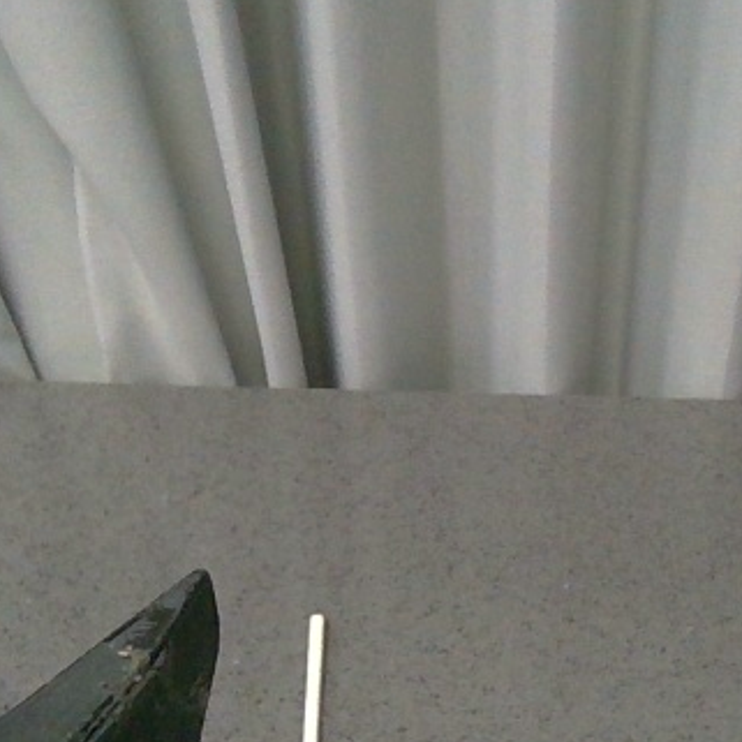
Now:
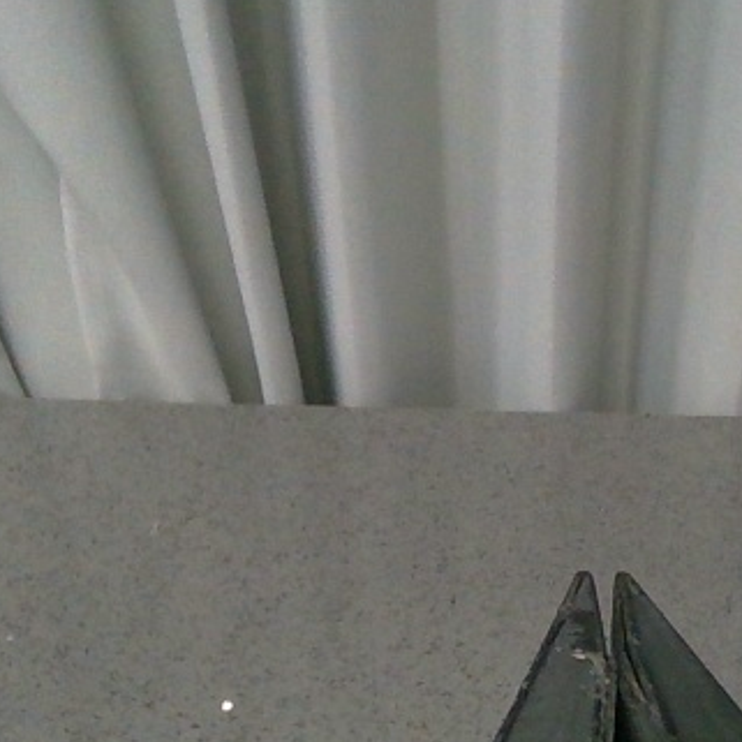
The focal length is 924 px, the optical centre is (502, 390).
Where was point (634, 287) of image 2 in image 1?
[625, 275]
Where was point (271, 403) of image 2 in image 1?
[275, 386]
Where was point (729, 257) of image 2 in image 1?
[715, 245]
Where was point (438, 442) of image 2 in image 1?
[435, 422]
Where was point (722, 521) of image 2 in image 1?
[707, 495]
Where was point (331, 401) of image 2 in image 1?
[333, 384]
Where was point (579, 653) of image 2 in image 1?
on the gripper
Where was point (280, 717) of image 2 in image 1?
[286, 672]
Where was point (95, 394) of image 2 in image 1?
[106, 376]
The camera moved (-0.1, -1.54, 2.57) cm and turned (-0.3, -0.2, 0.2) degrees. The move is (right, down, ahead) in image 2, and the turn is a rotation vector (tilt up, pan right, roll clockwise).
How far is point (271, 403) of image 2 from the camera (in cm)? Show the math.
Match in image 1: (275, 386)
Lens distortion: small
Corrected for the turn = (275, 386) rotated by (0.3, 0.2, -0.2) degrees = (278, 382)
Parallax in y = 382 - 403 = -21 px
Pixels from centre = 382 - 390 = -8 px
Depth = (focal length * move down - pixels from centre * move ahead) / parallax = (924 * (-1.54) - (-8) * 2.57) / (-21) = (-1422.96 - (-20.56)) / (-21) = -1402.4 / (-21) = 66.8 cm
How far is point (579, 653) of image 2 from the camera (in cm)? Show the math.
Match in image 1: it moves with the camera, so can't triangulate
Estimated depth ≈ 8.3 cm
